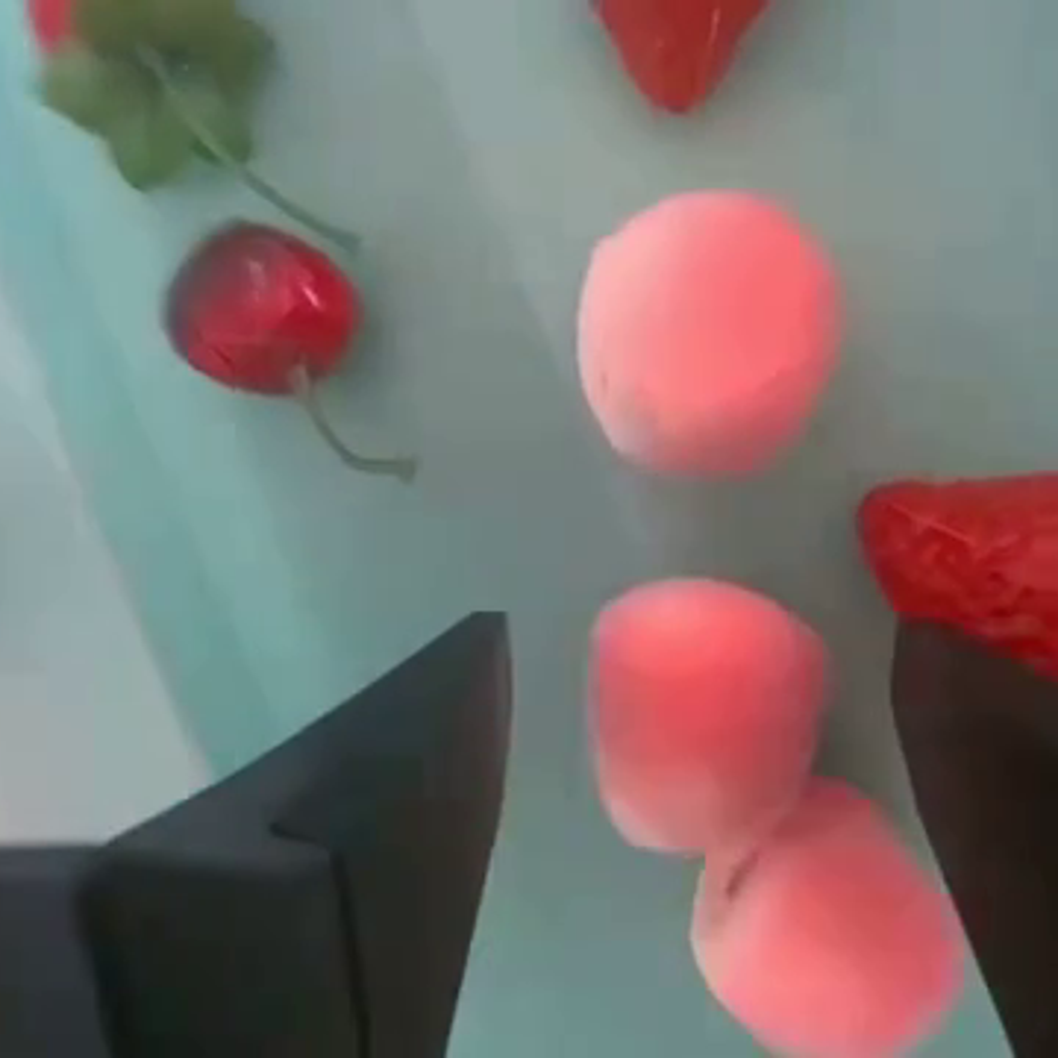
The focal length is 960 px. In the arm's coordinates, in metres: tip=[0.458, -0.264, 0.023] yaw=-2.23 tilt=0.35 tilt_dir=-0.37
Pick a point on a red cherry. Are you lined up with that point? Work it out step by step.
Red cherry: pixel (263, 295)
Where the gripper would land: (703, 687)
Gap right in the image ≈ -0.057 m
Gap up in the image ≈ 0.049 m
Image right, in the arm's axes = (cos(yaw), sin(yaw)) = (cos(-2.23), sin(-2.23)) = (-0.612, -0.790)
Image up, in the arm's axes = (-sin(yaw), cos(yaw)) = (0.790, -0.612)
Move = gap right × image right + gap up × image up = -0.057 × (-0.612, -0.790) + 0.049 × (0.790, -0.612) = (0.074, 0.015) m
Target = tip + move = (0.458, -0.264) + (0.074, 0.015) = (0.532, -0.249) m
Distance to move = √(0.074² + 0.015²) = 0.076 m
Lined up (within 0.02 m)? 0.076 ≥ 0.02, so no
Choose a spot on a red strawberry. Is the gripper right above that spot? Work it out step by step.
Red strawberry: pixel (1027, 559)
Where the gripper would land: (703, 687)
Gap right in the image ≈ 0.036 m
Gap up in the image ≈ 0.015 m
Image right, in the arm's axes = (cos(yaw), sin(yaw)) = (cos(-2.23), sin(-2.23)) = (-0.612, -0.790)
Image up, in the arm's axes = (-sin(yaw), cos(yaw)) = (0.790, -0.612)
Move = gap right × image right + gap up × image up = 0.036 × (-0.612, -0.790) + 0.015 × (0.790, -0.612) = (-0.010, -0.038) m
Target = tip + move = (0.458, -0.264) + (-0.010, -0.038) = (0.448, -0.302) m
Distance to move = √((-0.010)² + (-0.038)²) = 0.039 m
Lined up (within 0.02 m)? 0.039 ≥ 0.02, so no
